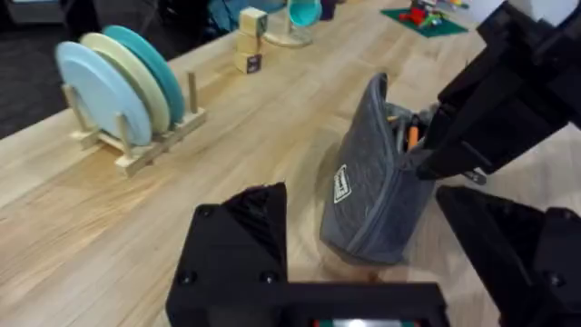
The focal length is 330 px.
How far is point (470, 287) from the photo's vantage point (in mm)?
302

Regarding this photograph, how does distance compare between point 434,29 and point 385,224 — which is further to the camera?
point 434,29

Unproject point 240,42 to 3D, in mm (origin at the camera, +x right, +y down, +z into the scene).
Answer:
(-73, -190, 506)

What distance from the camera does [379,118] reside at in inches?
12.01

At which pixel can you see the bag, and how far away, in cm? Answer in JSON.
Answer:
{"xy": [364, 190], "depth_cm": 28.2}

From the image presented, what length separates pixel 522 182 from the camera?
1.393 ft

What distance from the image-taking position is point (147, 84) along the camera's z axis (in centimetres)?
30.5

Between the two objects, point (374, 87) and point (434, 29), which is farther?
point (434, 29)

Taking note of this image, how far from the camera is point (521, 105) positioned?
187mm

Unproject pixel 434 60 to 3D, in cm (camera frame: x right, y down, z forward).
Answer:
(29.6, -21.4, 66.8)

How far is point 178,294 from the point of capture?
10.3cm

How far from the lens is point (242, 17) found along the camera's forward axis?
48.1 cm

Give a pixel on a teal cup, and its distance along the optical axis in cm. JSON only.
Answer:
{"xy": [304, 14], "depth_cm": 59.2}

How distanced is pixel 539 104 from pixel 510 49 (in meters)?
0.035

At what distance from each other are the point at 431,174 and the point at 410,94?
34.6 centimetres

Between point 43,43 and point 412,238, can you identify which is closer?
point 412,238

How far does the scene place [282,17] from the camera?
704 mm

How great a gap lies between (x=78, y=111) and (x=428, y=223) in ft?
1.258

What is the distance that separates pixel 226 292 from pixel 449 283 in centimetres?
27.1
